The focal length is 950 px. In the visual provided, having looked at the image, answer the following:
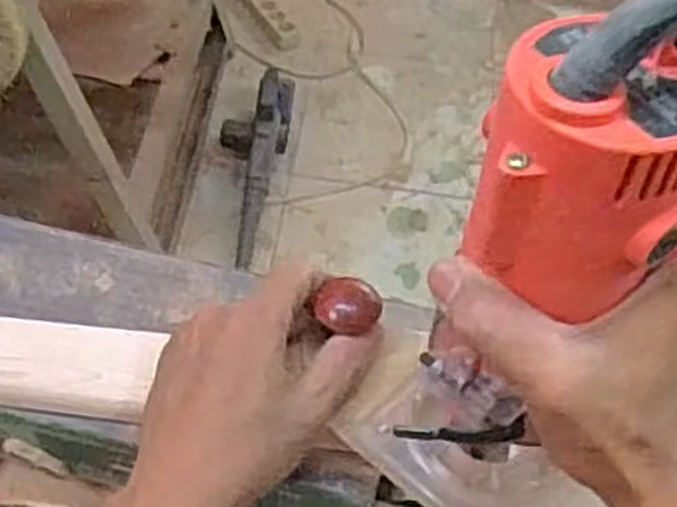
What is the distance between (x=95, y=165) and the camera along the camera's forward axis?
4.670 feet

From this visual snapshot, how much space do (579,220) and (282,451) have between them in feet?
0.602

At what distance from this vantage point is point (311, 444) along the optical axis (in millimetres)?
432

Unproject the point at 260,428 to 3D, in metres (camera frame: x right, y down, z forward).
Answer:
(-0.034, 0.076, 0.411)

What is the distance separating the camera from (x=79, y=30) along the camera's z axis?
1842 mm

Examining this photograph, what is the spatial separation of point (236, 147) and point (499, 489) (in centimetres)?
146.5

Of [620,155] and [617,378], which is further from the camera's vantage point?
[617,378]

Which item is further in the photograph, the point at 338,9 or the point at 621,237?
the point at 338,9

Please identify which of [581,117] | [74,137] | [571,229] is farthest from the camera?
[74,137]

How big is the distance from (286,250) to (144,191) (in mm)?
304

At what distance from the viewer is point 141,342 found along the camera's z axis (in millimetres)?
473

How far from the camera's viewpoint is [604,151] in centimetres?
27.2

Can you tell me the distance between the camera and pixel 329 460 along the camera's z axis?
46.8cm

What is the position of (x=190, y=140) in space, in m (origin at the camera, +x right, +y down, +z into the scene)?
(-0.304, -0.233, 1.922)

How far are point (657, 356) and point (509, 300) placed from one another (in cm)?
5.2

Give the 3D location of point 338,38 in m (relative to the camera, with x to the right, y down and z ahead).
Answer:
(-0.001, -0.478, 2.098)

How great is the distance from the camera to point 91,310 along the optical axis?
51.9cm

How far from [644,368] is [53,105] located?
115.8cm

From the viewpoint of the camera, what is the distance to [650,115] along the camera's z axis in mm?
278

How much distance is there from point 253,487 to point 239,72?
165.9cm

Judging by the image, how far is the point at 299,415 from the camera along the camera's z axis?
42.0 cm

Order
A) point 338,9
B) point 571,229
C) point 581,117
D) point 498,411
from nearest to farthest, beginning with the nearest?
point 581,117
point 571,229
point 498,411
point 338,9

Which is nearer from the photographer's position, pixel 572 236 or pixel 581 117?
pixel 581 117
